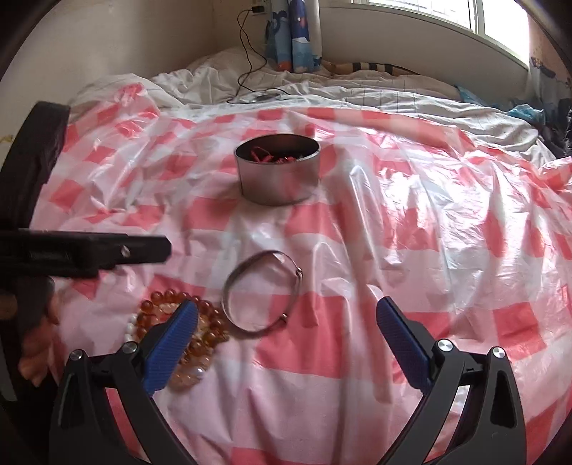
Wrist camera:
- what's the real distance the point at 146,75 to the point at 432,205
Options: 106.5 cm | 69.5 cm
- 106.5 cm
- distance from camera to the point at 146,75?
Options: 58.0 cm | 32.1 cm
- 58.0 cm
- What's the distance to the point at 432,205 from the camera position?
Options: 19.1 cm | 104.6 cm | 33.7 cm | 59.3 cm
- 19.1 cm
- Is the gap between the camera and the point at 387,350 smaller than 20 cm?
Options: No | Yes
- Yes
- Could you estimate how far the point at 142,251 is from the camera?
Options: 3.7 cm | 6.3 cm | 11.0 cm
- 11.0 cm
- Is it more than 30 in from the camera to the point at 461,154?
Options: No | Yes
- No
